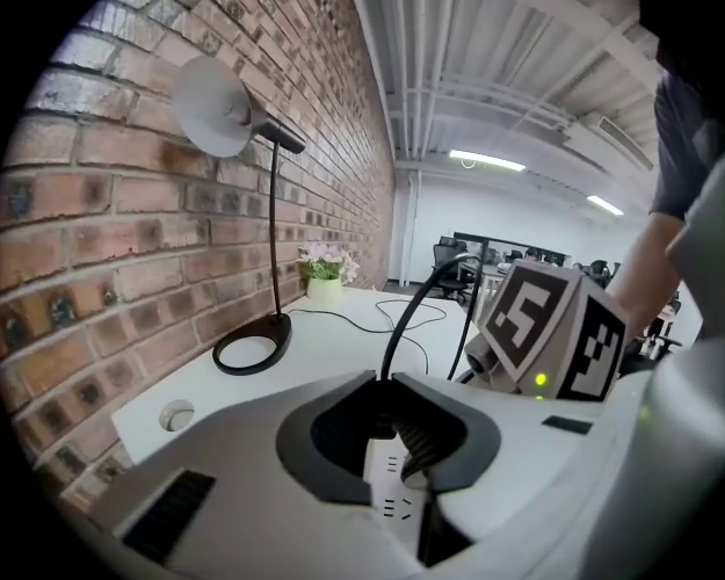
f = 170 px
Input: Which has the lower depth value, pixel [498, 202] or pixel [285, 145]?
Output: Pixel [285, 145].
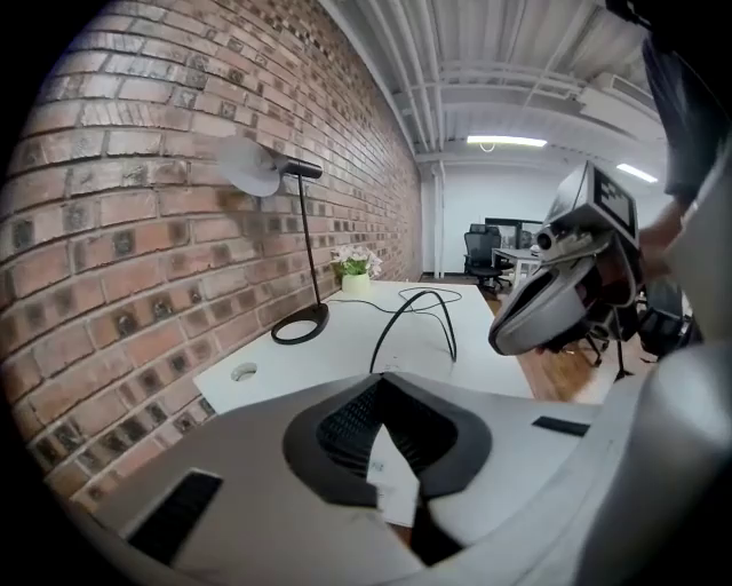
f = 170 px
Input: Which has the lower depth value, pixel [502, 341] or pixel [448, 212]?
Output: Pixel [502, 341].
